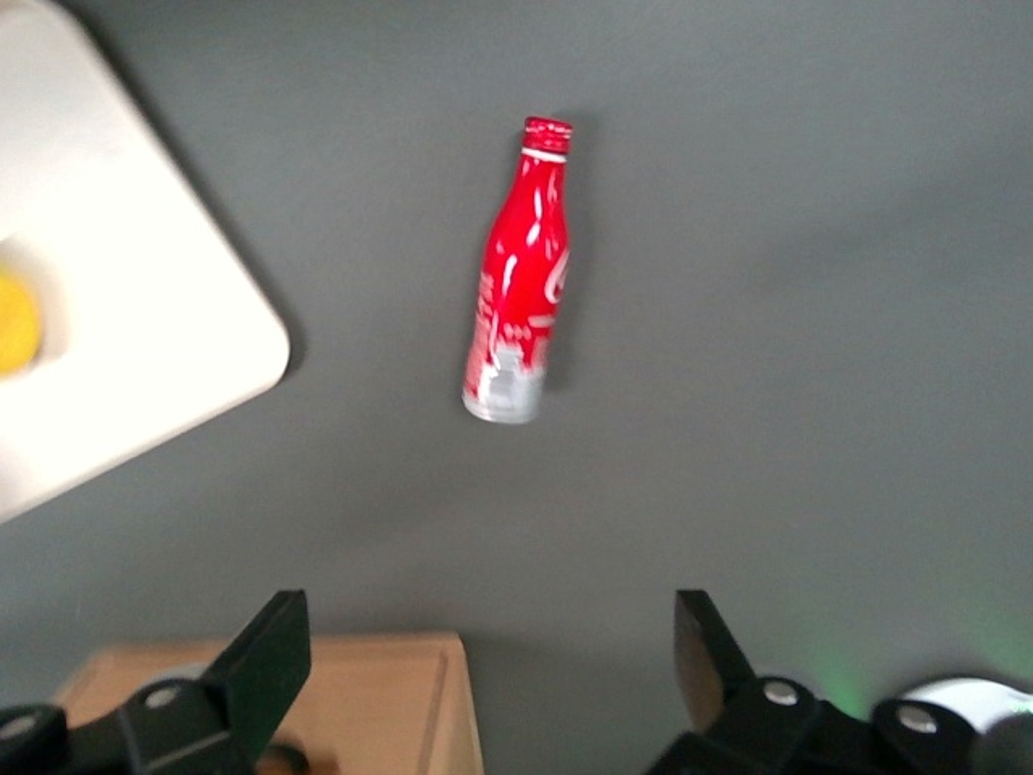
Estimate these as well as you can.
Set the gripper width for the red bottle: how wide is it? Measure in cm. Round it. 5
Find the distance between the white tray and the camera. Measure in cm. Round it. 42
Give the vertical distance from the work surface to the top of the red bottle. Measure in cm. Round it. 4
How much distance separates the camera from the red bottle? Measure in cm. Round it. 37
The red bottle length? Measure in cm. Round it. 19
